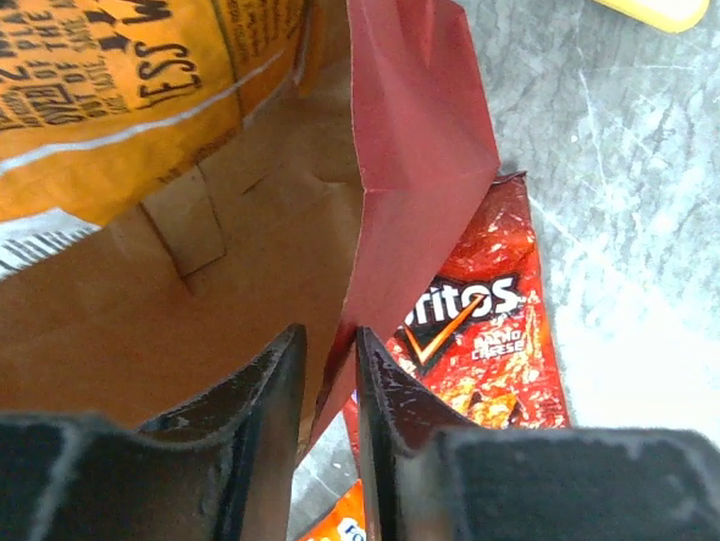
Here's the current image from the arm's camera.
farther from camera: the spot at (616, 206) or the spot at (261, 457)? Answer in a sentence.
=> Of the spot at (616, 206) and the spot at (261, 457), the one with the larger depth is the spot at (616, 206).
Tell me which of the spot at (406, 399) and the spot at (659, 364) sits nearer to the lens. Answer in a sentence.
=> In the comparison between the spot at (406, 399) and the spot at (659, 364), the closer to the camera is the spot at (406, 399).
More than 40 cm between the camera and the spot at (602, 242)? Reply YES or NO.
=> NO.
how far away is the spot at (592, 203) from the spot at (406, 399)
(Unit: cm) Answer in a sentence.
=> The real-world distance between the spot at (406, 399) and the spot at (592, 203) is approximately 30.5 cm.
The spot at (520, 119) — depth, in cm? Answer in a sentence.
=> The image puts the spot at (520, 119) at a depth of 34.5 cm.
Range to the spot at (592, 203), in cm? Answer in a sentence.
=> The estimated depth of the spot at (592, 203) from the camera is 33.9 cm.
